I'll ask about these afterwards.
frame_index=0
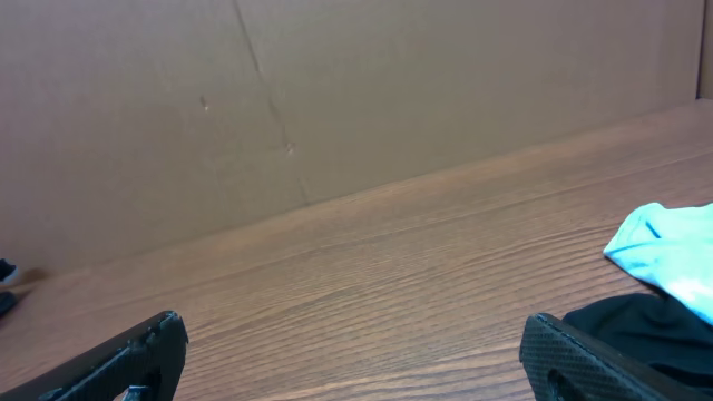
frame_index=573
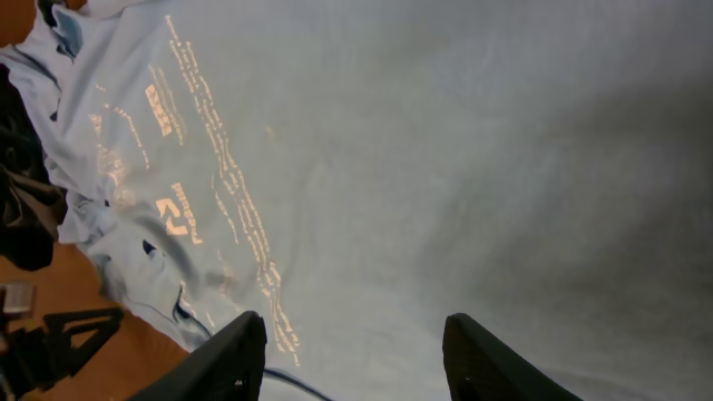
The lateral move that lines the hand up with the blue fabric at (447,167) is 3.9cm to the right.
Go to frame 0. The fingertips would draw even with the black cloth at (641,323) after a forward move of 13.2cm.
